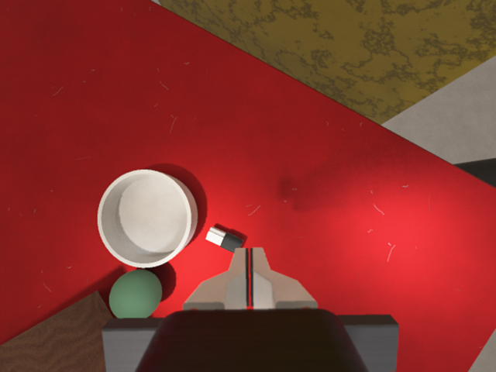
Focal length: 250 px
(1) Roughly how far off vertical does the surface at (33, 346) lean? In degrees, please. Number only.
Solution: 0
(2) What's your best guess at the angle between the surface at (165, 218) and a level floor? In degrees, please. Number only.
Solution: 0
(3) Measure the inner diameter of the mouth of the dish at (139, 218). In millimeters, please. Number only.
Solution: 79
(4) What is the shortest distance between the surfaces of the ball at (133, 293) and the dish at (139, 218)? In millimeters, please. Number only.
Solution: 5
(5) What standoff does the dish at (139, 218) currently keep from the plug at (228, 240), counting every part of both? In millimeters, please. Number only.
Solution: 13
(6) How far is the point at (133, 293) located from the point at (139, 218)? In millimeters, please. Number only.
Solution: 67
